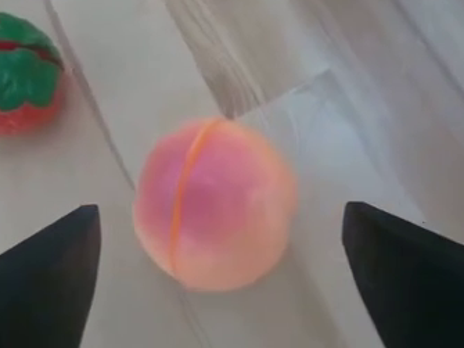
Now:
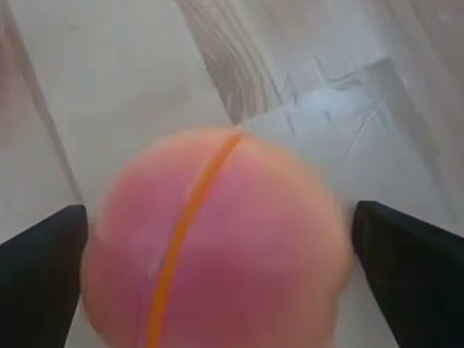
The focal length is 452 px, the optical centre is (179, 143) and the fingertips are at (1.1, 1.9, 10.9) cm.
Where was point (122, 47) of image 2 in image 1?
[151, 75]
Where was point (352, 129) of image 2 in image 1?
[307, 119]
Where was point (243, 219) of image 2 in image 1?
[225, 164]
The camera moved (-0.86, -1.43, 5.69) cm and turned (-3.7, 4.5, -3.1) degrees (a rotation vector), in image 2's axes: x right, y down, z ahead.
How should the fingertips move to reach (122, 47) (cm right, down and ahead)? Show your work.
Match in image 1: (151, 75)
Lens distortion: small
With the camera's turn undone = (151, 75) rotated by (3.7, -4.5, 3.1) degrees = (119, 42)
Parallax in y = 42 - 47 = -5 px, too small to triangulate
Estimated depth ≈ 12.3 cm
Right of the camera = (x - centre x) × depth / focal length = (122 - 179) × 12.3 / 452 = -1.6 cm
Down from the camera = (y - centre y) × depth / focal length = (47 - 143) × 12.3 / 452 = -2.6 cm
Offset = (right, down, depth) - fingertips = (-1.6, -2.6, 12.3) - (1.1, 1.9, 10.9) = (-2.7, -4.5, 1.4) cm
Between the fingers? no
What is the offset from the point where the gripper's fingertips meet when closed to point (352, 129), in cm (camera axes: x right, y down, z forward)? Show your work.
Match in image 1: (307, 119)
Lens distortion: small
With the camera's turn undone = (307, 119) rotated by (3.7, -4.5, 3.1) degrees = (272, 96)
Parallax in x = 272 - 352 = -80 px
Pixels from centre = 272 - 179 = 93 px
Depth = (focal length × move right - pixels from centre × move ahead) / parallax = (452 × (-0.86) - 93 × 5.69) / (-80) = (-388.72 - 529.17) / (-80) = -917.89 / (-80) = 11.5 cm
Right of the camera = (x - centre x) × depth / focal length = (352 - 179) × 11.5 / 452 = 4.4 cm
Down from the camera = (y - centre y) × depth / focal length = (129 - 143) × 11.5 / 452 = -0.4 cm
Offset = (right, down, depth) - fingertips = (4.4, -0.4, 11.5) - (1.1, 1.9, 10.9) = (3.3, -2.3, 0.6) cm
Between the fingers? no
